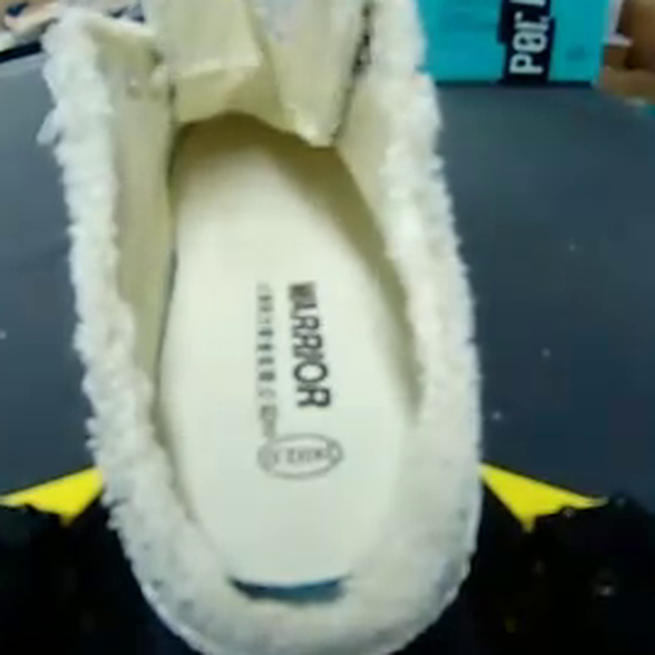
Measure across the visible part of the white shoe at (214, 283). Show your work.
Real span ≈ 7.3 cm
Opposite edges: (78, 305), (456, 247)
Span in pixels = √((456 − 78)² + (305 − 247)²) = 382 px
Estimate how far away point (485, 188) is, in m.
0.247
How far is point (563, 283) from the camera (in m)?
0.183
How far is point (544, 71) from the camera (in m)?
0.413
